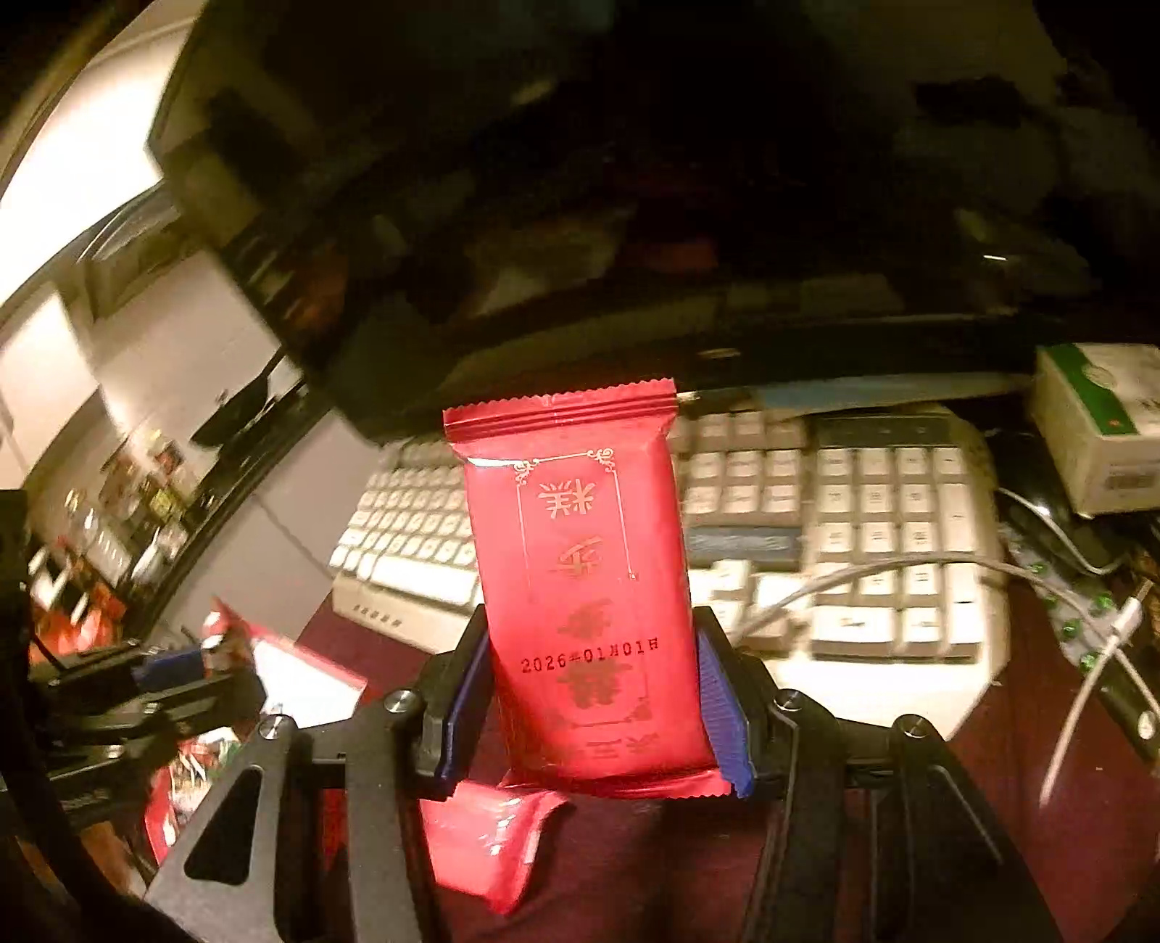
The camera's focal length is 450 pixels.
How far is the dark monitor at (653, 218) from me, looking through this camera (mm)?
171 mm.

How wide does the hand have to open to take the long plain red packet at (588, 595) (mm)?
48 mm.

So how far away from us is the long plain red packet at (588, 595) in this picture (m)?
0.10 m.

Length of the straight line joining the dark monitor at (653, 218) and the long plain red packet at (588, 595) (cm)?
17 cm.

